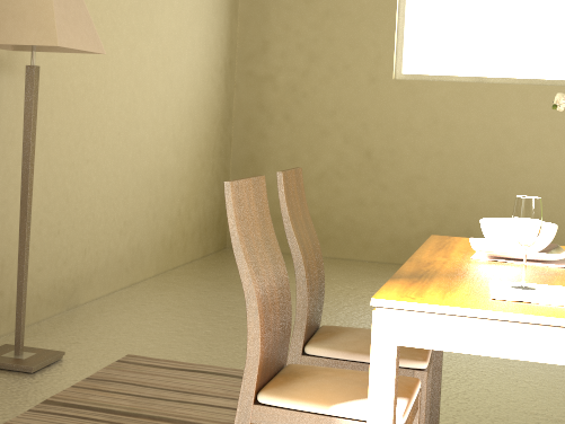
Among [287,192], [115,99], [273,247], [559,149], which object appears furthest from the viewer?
[559,149]

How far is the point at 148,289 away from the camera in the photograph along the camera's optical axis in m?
6.62

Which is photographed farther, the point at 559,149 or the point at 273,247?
the point at 559,149

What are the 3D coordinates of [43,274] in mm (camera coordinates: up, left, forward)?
(-341, 1304, 5437)

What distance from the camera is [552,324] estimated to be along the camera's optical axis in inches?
88.4

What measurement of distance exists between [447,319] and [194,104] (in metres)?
5.54

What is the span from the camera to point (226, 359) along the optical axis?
491 cm

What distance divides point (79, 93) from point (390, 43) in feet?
11.2

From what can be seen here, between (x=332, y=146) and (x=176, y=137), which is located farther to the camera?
(x=332, y=146)

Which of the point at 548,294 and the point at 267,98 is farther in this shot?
the point at 267,98

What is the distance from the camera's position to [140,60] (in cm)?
651

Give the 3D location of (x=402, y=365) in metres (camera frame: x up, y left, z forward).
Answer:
(-0.47, -0.36, 3.15)

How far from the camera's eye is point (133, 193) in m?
6.59

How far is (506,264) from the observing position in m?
3.04

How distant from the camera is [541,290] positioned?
2582 millimetres

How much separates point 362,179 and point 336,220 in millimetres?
411

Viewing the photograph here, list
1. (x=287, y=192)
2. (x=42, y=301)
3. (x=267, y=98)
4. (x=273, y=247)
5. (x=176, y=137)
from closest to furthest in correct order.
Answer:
(x=273, y=247)
(x=287, y=192)
(x=42, y=301)
(x=176, y=137)
(x=267, y=98)

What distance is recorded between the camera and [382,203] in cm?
841

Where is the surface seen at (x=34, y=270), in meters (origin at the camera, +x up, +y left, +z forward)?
(-0.31, 1.33, 5.33)

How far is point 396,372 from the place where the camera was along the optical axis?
2.36 m

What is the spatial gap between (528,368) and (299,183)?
7.27 ft

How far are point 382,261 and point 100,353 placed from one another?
3.99m

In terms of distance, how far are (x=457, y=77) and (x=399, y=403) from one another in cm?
595
